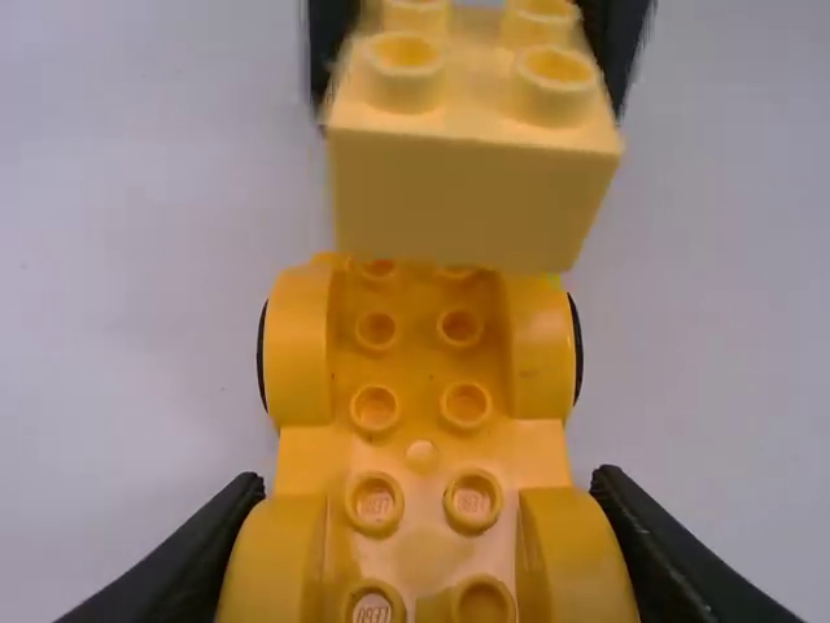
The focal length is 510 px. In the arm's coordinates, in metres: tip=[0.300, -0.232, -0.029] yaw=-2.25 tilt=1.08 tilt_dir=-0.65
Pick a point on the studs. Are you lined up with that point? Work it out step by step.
Studs: pixel (461, 329)
Spot straight below the gripper: (428, 500)
Offset right in the image: about 0.007 m
Offset up in the image: about 0.029 m
Image right, in the arm's axes = (cos(yaw), sin(yaw)) = (cos(-2.25), sin(-2.25)) = (-0.628, -0.778)
Image up, in the arm's axes = (-sin(yaw), cos(yaw)) = (0.778, -0.628)
Move = offset right * image right + offset up * image up = 0.007 * (-0.628, -0.778) + 0.029 * (0.778, -0.628) = (0.018, -0.024) m
Target = tip + move = (0.300, -0.232) + (0.018, -0.024) = (0.318, -0.256) m
Length of the move = sqrt(0.018^2 + (-0.024)^2) = 0.030 m
Lined up (within 0.02 m)? 0.030 >= 0.02, so no
